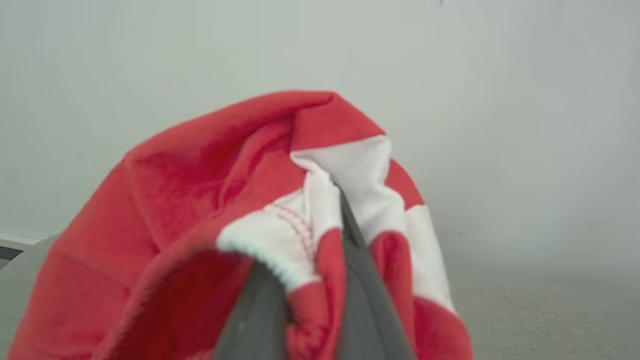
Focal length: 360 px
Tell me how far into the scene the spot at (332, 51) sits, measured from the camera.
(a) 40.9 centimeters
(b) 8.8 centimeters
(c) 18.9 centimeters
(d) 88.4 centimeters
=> (a) 40.9 centimeters
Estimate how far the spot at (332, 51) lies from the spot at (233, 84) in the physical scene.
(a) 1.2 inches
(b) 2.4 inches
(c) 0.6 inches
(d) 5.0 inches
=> (d) 5.0 inches
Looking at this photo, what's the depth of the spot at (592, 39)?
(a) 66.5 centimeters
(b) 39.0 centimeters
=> (b) 39.0 centimeters
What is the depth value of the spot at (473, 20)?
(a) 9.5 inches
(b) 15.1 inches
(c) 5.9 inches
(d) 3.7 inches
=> (b) 15.1 inches
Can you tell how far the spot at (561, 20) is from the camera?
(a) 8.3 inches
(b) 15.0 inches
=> (b) 15.0 inches
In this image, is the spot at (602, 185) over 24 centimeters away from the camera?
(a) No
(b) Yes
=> (b) Yes
